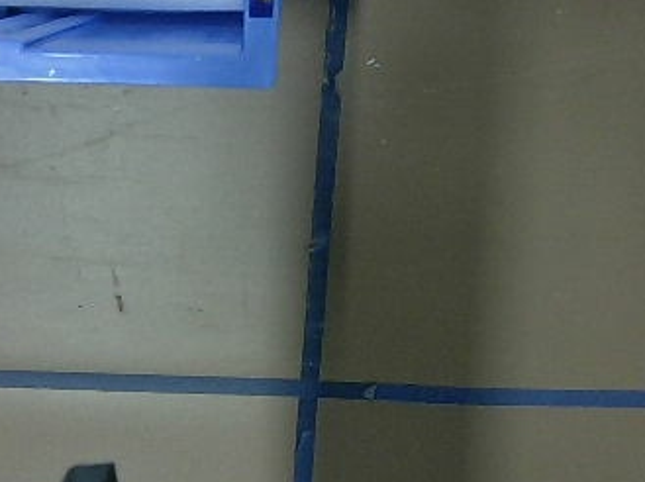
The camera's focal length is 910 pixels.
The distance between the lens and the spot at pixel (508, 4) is 0.44 m.
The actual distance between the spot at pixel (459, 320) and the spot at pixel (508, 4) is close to 0.17 m.
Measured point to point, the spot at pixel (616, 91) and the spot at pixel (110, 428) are 0.32 m apart.
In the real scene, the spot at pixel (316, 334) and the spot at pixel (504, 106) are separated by 0.16 m, point to point.
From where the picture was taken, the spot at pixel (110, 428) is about 0.50 m away.
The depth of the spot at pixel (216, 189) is 0.47 m.
